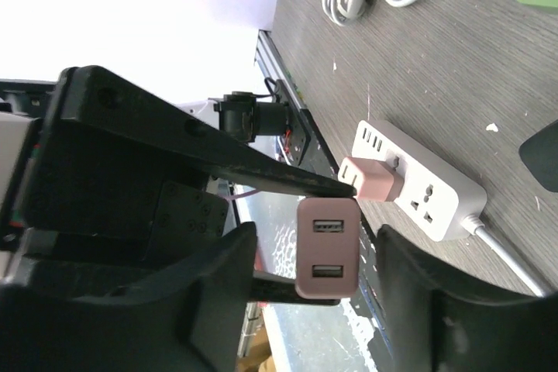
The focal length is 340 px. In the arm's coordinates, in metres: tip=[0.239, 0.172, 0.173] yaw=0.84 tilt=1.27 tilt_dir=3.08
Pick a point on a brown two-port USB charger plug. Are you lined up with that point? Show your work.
Brown two-port USB charger plug: pixel (328, 248)
Going straight down, the gripper lands at: (313, 230)
Offset right in the image: about 0.017 m
Offset up in the image: about -0.004 m
Image right, in the arm's axes = (cos(yaw), sin(yaw)) = (cos(0.84), sin(0.84)) = (0.667, 0.745)
Image up, in the arm's axes = (-sin(yaw), cos(yaw)) = (-0.745, 0.667)
Move = offset right * image right + offset up * image up = 0.017 * (0.667, 0.745) + (-0.004) * (-0.745, 0.667) = (0.014, 0.010) m
Target = tip + move = (0.239, 0.172) + (0.014, 0.010) = (0.253, 0.182) m
Distance to move = sqrt(0.014^2 + 0.010^2) = 0.017 m
Lined up (within 0.02 m)? 0.017 < 0.02, so yes
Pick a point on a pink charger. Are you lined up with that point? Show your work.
Pink charger: pixel (368, 184)
Going straight down, the gripper lands at: (313, 230)
Offset right in the image: about -0.102 m (measured in the arm's xy plane; from this camera angle, the point appears right of the landing spot)
Offset up in the image: about 0.020 m
Image right, in the arm's axes = (cos(yaw), sin(yaw)) = (cos(0.84), sin(0.84)) = (0.667, 0.745)
Image up, in the arm's axes = (-sin(yaw), cos(yaw)) = (-0.745, 0.667)
Move = offset right * image right + offset up * image up = -0.102 * (0.667, 0.745) + 0.020 * (-0.745, 0.667) = (-0.083, -0.063) m
Target = tip + move = (0.239, 0.172) + (-0.083, -0.063) = (0.156, 0.109) m
Distance to move = sqrt((-0.083)^2 + (-0.063)^2) = 0.104 m
Lined up (within 0.02 m)? 0.104 >= 0.02, so no
